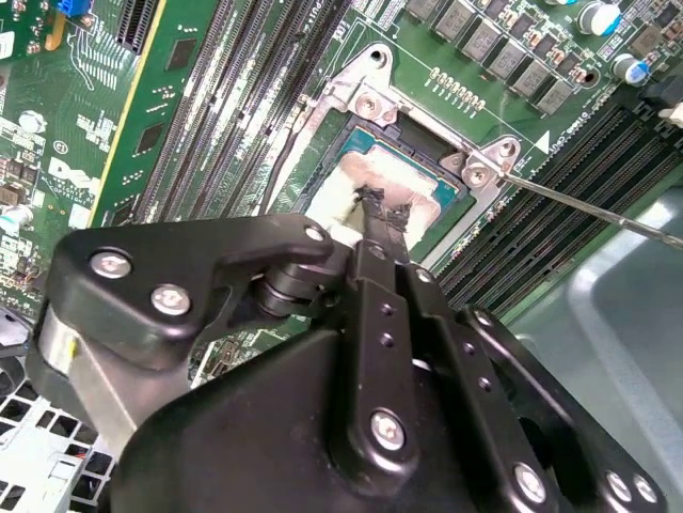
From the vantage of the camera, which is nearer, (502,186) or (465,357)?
(465,357)

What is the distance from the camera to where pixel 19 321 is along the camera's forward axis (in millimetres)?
212

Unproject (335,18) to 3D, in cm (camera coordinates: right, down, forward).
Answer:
(-0.1, -7.1, 12.8)

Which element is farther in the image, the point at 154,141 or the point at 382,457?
the point at 154,141

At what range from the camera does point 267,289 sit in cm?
10.8

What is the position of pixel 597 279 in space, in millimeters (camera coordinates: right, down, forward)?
(106, 10, 174)

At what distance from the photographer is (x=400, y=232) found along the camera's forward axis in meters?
0.15

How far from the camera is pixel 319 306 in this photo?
0.11 metres

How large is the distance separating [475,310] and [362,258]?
0.119 feet

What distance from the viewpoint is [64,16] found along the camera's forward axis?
126 millimetres

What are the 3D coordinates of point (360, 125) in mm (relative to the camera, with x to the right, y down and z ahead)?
(7, -43, 143)

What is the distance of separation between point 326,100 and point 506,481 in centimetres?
12.0

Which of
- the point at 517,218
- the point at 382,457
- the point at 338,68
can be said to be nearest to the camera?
the point at 382,457

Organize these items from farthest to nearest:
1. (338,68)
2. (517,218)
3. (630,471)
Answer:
(517,218) > (338,68) > (630,471)

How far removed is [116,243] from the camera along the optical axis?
0.07m

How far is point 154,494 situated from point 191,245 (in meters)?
0.05

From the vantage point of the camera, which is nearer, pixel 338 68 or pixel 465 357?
pixel 465 357

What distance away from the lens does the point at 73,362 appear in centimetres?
7.1

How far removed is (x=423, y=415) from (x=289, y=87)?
0.358 feet

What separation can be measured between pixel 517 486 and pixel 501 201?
4.71 inches

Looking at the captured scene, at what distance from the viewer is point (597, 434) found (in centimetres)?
9.1

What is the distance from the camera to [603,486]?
0.253 ft

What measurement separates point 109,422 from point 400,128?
122mm
